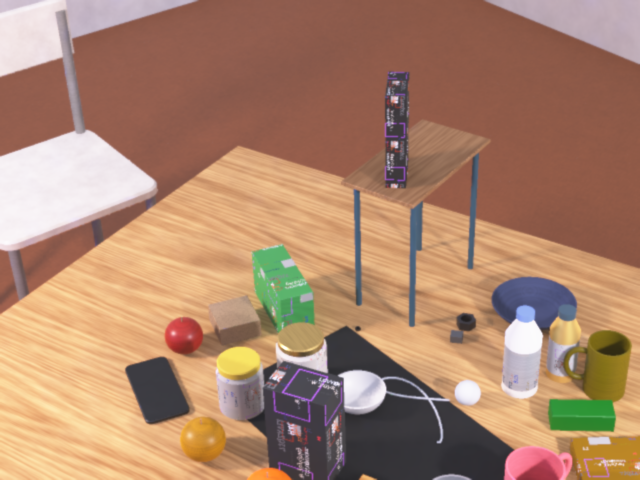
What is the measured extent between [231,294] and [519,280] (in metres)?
0.556

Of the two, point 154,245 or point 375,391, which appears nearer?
point 375,391

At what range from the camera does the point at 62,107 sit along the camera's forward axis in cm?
431.4

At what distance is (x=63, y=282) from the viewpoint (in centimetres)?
226.0

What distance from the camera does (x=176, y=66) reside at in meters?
4.583

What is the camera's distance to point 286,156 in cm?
394.4

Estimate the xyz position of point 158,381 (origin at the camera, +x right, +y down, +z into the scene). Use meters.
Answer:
(-0.283, 0.248, 1.988)

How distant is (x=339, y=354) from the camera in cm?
204.3

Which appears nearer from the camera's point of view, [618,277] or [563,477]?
[563,477]

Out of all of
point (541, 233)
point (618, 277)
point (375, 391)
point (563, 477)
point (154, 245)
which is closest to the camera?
point (563, 477)

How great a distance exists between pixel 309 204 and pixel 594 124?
1.912 meters

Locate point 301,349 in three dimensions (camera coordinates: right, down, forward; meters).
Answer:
(-0.031, 0.181, 1.877)

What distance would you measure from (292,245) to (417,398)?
1.740ft

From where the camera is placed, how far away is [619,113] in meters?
4.123

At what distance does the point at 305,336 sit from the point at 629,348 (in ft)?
1.764

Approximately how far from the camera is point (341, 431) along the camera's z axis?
1.765 m

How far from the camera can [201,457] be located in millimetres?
1800

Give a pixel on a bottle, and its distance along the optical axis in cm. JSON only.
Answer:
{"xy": [522, 355], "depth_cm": 188.1}
